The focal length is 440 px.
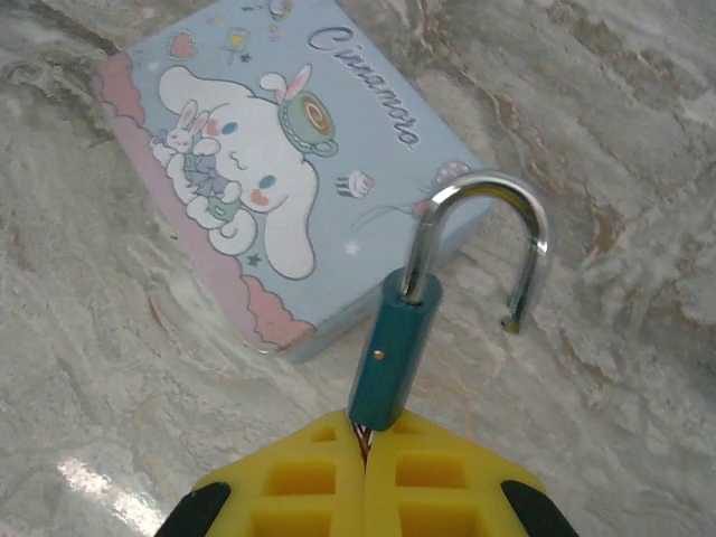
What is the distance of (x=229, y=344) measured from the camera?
248mm

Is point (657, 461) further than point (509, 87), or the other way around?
point (509, 87)

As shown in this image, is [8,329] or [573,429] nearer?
[573,429]

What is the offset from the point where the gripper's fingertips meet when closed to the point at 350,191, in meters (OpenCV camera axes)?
(-0.005, -0.069, 0.099)

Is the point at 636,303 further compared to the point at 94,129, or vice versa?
the point at 94,129

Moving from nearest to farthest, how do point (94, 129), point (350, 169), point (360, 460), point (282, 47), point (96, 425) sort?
point (360, 460) < point (350, 169) < point (282, 47) < point (96, 425) < point (94, 129)

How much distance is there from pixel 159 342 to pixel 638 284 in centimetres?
28.0

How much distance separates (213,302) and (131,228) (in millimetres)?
74

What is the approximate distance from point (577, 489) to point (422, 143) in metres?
0.191

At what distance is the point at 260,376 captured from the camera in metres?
0.242

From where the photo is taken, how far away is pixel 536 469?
225mm

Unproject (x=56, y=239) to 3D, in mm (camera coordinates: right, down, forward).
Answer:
(-189, -18, 269)

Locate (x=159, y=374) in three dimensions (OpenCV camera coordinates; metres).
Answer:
(-0.112, 0.059, 0.244)

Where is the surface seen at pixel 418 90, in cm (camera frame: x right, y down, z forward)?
(4.1, -12.2, 29.7)

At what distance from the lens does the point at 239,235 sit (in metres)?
0.188

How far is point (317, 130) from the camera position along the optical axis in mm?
201

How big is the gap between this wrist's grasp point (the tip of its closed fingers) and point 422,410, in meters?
0.151

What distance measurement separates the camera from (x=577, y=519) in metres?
0.218

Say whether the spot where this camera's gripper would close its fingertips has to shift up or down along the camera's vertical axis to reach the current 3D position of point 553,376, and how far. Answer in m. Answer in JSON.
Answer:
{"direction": "down", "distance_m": 0.024}

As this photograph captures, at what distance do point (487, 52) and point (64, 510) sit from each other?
378 millimetres

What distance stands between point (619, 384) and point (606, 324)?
0.108 feet

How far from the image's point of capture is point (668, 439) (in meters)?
0.228

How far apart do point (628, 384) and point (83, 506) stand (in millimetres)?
297

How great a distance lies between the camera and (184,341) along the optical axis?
249 millimetres

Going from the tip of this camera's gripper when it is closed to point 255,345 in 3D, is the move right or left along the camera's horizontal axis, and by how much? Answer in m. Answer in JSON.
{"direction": "left", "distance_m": 0.042}

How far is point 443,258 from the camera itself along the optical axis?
0.796 ft

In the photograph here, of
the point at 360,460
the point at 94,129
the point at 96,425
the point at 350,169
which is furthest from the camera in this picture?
the point at 94,129
